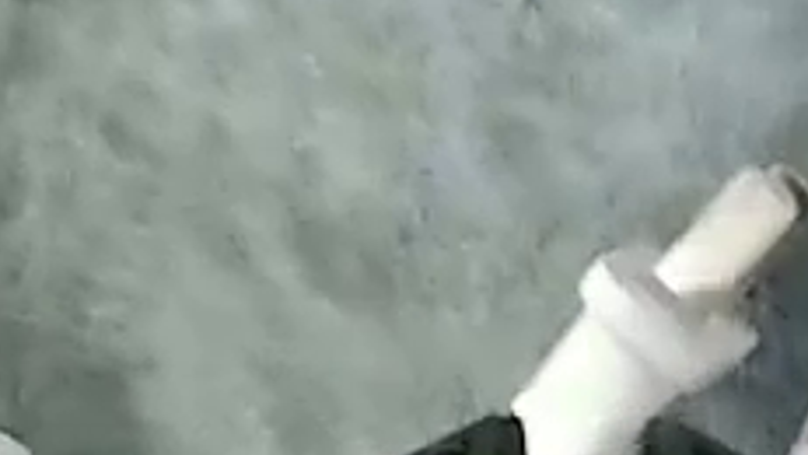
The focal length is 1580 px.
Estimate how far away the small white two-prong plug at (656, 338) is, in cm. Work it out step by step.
Real span ≈ 1.7 cm
Edge pixels: (592, 268), (703, 390)
Span in pixels = √((703 - 592)² + (390 - 268)²) = 165 px
Depth = focal length × real span / span in pixels = 1580 × 1.7 / 165 = 16.3 cm
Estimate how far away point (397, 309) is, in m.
0.17
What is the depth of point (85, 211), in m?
0.18
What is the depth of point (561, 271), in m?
0.17
